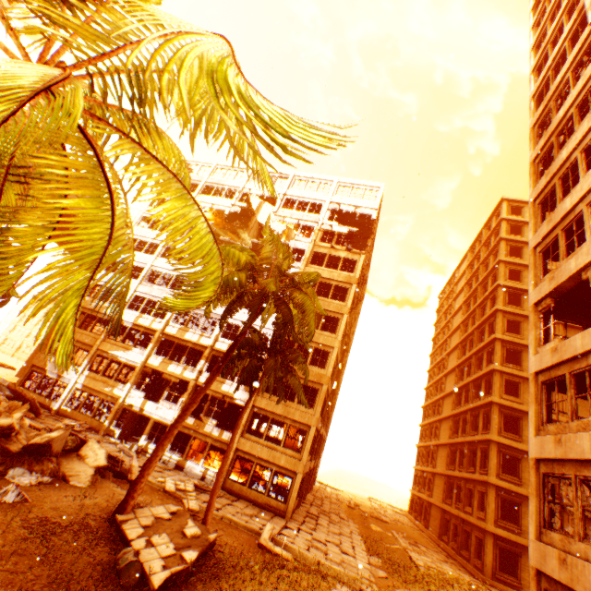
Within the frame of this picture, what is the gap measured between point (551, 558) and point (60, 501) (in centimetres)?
1491

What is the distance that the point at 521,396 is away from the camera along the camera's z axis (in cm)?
2525

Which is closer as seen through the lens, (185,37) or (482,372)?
(185,37)

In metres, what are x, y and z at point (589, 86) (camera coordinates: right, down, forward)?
(12.43, -8.84, 12.48)

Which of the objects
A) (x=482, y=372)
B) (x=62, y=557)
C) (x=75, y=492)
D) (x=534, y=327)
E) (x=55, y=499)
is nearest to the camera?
(x=62, y=557)

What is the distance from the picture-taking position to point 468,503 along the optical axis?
1015 inches

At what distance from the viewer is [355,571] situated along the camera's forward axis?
1430 cm

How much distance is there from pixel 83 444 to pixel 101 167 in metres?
15.6

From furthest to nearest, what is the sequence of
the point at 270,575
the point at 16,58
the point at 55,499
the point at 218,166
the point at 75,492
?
the point at 218,166 → the point at 75,492 → the point at 55,499 → the point at 270,575 → the point at 16,58

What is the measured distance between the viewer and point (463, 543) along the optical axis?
80.7ft

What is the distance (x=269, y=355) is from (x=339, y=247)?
16687 mm

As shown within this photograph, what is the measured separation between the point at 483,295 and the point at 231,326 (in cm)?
2767

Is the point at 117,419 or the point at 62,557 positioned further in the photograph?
the point at 117,419

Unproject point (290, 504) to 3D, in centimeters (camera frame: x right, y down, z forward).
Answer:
(-32, 1337, 1889)

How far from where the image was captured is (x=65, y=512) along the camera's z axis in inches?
366

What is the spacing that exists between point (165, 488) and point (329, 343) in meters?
13.9

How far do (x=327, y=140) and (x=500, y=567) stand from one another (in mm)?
39265

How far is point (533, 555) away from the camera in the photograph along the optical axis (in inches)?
351

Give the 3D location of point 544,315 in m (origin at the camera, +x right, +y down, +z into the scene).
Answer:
(10.26, 0.82, 12.18)

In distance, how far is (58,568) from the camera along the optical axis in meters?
7.07

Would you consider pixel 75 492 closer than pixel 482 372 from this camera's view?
Yes

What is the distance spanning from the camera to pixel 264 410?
21875 mm

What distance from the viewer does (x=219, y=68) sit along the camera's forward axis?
1.90 m
